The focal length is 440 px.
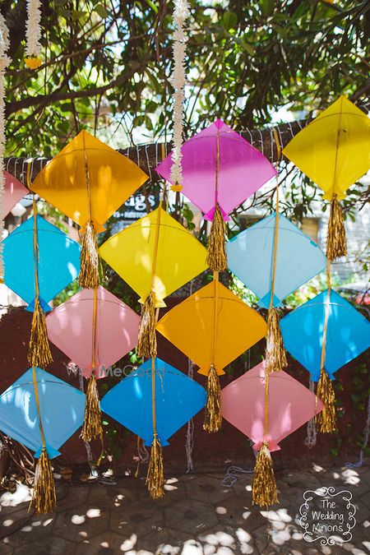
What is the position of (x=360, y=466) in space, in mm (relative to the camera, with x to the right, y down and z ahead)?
(1263, 1361, 3191)

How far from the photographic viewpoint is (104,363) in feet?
5.16

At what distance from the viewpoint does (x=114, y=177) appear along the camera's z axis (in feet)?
4.66

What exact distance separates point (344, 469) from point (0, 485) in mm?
2328

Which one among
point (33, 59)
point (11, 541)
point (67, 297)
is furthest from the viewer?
point (67, 297)

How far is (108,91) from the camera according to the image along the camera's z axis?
476cm

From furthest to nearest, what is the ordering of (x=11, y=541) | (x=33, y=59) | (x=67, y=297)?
(x=67, y=297) > (x=11, y=541) > (x=33, y=59)

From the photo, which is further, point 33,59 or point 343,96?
point 343,96

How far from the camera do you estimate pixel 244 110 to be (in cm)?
280

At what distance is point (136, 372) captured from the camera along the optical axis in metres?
1.58

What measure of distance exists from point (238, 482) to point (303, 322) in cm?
184

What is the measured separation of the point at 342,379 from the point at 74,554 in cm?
210

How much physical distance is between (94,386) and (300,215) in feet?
7.29

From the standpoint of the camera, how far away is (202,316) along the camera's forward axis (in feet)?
4.91

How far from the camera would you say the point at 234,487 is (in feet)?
9.48

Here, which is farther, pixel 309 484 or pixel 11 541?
pixel 309 484

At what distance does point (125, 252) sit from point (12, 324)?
183 cm

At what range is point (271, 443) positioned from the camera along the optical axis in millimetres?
1585

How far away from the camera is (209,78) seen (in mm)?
2760

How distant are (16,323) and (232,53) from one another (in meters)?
2.20

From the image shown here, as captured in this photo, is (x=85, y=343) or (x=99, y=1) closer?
(x=85, y=343)

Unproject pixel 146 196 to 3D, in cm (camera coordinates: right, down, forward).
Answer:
(-19, -39, 215)

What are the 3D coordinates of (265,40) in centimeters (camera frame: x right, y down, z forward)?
(48, -140, 262)
